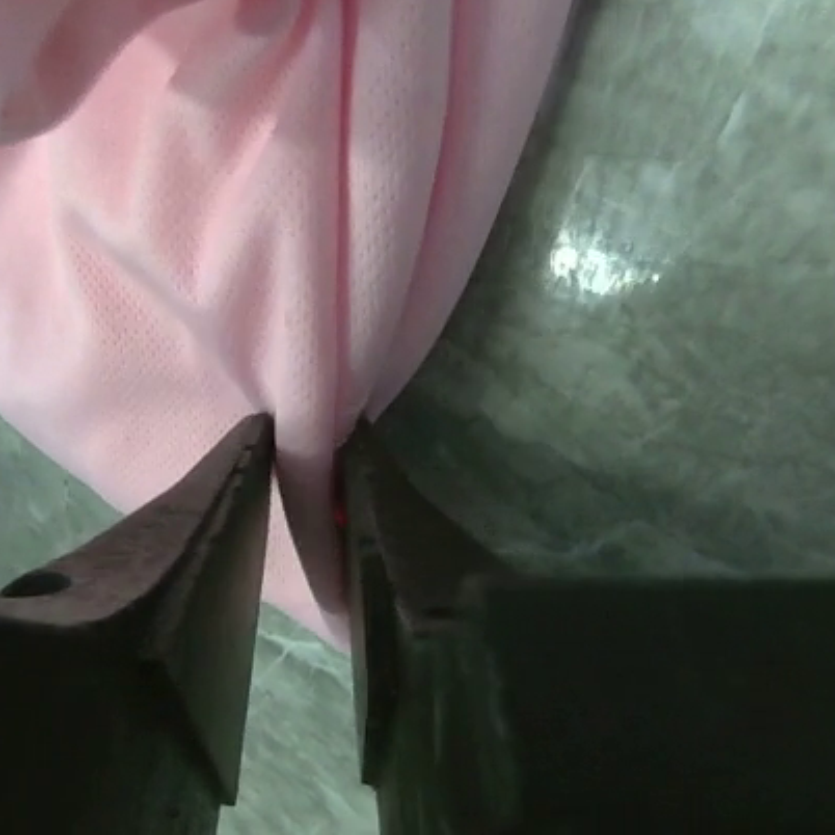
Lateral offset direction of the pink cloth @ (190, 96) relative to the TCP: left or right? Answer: Left.
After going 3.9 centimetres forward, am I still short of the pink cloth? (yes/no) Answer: No.
